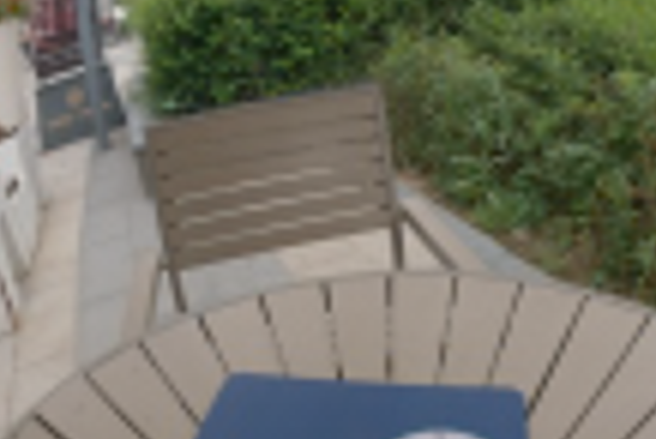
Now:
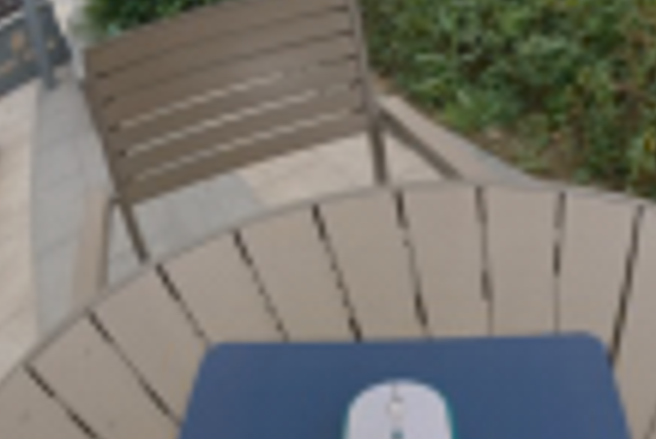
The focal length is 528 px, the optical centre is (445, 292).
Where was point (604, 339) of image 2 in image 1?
[526, 393]
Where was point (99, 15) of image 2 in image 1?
[156, 85]
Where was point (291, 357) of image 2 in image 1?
[288, 388]
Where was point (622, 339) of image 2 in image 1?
[543, 395]
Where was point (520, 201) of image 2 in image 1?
[487, 289]
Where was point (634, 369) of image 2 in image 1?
[546, 418]
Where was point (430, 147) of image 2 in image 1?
[437, 243]
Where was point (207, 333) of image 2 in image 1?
[229, 365]
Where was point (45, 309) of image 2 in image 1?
[85, 355]
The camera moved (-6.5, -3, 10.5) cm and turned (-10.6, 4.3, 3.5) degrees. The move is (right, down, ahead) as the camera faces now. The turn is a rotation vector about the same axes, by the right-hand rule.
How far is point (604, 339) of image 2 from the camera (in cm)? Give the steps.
Same point in image 1: (526, 393)
Lens distortion: small
Without the rotation = (526, 393) rotated by (10.6, -4.3, -3.5) degrees = (488, 290)
Disparity in x = 488 − 604 = -116 px
Pixels from centre = 488 − 445 = 43 px
Depth = (focal length × move right − pixels from centre × move ahead) / disparity = (528 × (-6.5) − 43 × 10.5) / (-116) = (-3432 − 451.5) / (-116) = -3883.5 / (-116) = 33.5 cm
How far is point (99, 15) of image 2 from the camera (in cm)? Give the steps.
Same point in image 1: (156, 85)
Lens distortion: too large to triangulate
Estimated depth ≈ 227.7 cm
